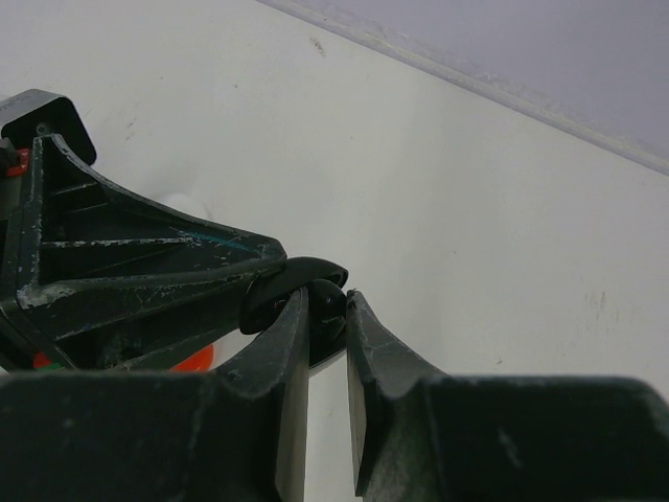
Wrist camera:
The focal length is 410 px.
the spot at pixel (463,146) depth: 46.6 cm
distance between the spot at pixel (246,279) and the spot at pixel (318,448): 19.2 cm
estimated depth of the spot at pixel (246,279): 14.9 cm
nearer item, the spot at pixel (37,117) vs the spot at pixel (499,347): the spot at pixel (37,117)
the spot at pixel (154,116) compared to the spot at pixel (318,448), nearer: the spot at pixel (318,448)
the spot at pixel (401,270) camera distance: 37.3 cm
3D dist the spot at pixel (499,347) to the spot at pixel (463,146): 23.1 cm
